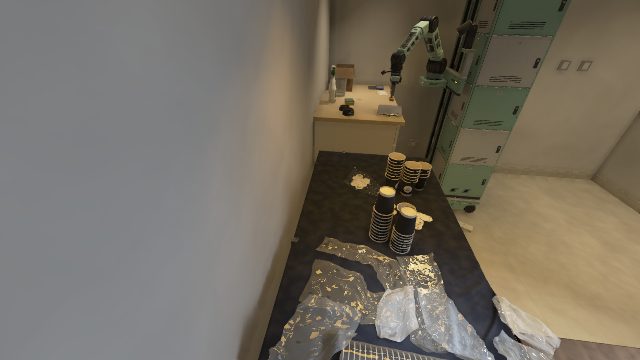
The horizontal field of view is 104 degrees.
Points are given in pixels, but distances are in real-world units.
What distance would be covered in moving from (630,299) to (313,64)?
2499 millimetres

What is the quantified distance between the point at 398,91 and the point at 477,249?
162.2 cm

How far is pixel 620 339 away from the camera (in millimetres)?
1386

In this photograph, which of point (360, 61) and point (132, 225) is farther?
point (360, 61)

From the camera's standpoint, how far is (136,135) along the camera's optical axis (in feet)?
0.985

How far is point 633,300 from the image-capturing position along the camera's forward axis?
158.2cm

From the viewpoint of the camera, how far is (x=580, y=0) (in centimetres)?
200.9

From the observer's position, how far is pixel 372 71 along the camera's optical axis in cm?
248.3

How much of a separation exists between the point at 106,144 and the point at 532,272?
2364mm

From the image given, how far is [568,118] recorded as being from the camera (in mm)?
2488

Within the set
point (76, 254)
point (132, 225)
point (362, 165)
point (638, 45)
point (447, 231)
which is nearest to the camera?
point (76, 254)

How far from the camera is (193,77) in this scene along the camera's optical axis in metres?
0.399

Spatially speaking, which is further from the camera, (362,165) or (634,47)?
(634,47)

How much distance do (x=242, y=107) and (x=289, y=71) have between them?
19.12 inches

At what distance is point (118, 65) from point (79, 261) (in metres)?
0.206

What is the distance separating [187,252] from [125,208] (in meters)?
0.155

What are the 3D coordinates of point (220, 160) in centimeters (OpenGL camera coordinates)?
(-20.1, 3.9, -50.6)

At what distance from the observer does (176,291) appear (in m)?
0.400

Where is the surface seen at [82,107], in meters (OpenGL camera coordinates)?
(-0.225, 0.069, -0.237)

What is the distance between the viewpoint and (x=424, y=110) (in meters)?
2.622

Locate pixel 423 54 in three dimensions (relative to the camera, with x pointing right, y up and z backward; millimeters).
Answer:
(972, 1179, -2349)

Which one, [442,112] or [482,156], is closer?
[482,156]

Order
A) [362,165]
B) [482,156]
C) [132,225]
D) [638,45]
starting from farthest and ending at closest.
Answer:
[638,45] → [482,156] → [362,165] → [132,225]
